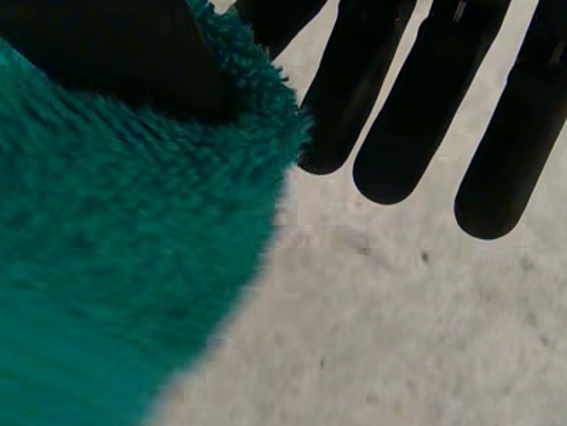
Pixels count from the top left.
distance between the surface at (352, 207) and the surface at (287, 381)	18.6 centimeters
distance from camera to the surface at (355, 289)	55.7 centimeters
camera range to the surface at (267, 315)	54.6 centimeters
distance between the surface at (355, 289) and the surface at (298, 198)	11.1 centimeters
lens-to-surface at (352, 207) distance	58.2 centimeters
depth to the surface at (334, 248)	56.9 centimeters
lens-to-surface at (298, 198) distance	58.4 centimeters
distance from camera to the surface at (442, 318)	55.2 centimeters
